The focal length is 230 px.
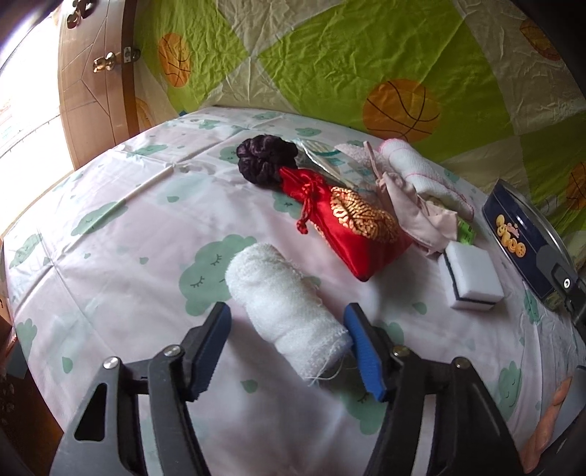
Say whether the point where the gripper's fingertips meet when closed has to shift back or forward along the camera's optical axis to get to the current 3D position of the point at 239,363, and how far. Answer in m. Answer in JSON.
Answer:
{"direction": "back", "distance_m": 0.024}

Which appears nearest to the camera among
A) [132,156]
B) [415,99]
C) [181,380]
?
[181,380]

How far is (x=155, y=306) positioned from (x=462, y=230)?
0.893ft

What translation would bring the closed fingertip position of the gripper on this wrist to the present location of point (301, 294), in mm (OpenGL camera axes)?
(7, 13, 22)

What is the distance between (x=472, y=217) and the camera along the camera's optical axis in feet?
0.676

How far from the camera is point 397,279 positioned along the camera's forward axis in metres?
0.157

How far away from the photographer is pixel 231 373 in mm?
102

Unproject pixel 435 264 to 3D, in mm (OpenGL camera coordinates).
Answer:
(138, -13, -174)

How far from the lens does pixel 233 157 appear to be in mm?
259

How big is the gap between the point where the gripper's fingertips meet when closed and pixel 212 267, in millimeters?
57

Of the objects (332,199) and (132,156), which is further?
(132,156)

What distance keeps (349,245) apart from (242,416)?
11.6 centimetres

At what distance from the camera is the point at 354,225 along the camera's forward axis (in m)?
0.140

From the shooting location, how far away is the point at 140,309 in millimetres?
116

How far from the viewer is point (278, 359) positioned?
0.110 m

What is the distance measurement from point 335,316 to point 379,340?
0.167ft

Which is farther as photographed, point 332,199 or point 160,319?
point 332,199

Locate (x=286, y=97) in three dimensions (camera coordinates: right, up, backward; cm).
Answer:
(0.0, 31.9, -38.8)

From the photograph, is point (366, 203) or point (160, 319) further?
point (366, 203)

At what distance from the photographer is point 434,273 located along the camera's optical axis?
0.167 meters

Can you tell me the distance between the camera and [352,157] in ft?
0.701

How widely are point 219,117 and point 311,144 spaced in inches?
11.42

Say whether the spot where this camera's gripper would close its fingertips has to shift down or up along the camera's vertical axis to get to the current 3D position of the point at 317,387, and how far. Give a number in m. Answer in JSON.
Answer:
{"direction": "down", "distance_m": 0.037}

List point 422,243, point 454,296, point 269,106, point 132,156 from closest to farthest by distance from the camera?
point 454,296, point 422,243, point 132,156, point 269,106

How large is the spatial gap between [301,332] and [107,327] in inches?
4.78

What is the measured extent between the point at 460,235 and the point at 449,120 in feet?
0.943

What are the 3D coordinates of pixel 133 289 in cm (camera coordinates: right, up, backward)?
(-10.3, -2.6, -12.5)
